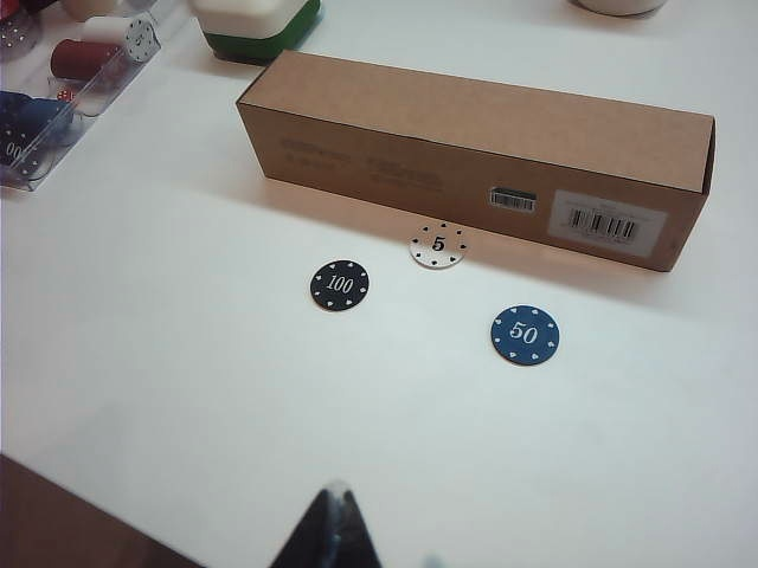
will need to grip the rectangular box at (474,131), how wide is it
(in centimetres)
Looks like 9.1 centimetres.
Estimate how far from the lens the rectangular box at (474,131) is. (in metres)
Close to 0.320 metres.
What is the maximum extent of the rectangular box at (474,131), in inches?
Looks like 11.4 inches.
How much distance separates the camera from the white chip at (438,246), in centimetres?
35.6 centimetres or so.
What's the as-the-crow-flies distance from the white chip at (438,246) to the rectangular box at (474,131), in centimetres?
The distance is about 7.7 centimetres.
